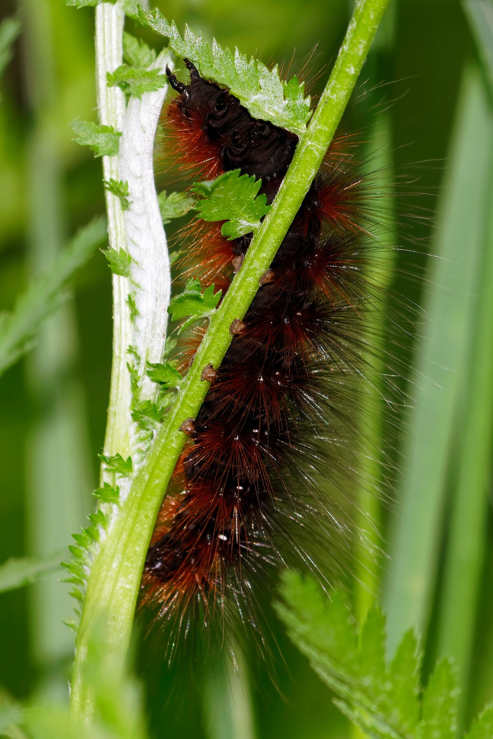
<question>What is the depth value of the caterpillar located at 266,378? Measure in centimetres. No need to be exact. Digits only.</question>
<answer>11</answer>
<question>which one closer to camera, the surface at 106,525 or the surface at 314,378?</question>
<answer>surface at 106,525</answer>
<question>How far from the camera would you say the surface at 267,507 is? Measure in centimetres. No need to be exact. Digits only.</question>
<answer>11</answer>
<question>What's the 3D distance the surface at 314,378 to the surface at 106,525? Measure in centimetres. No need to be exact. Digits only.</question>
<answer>3</answer>
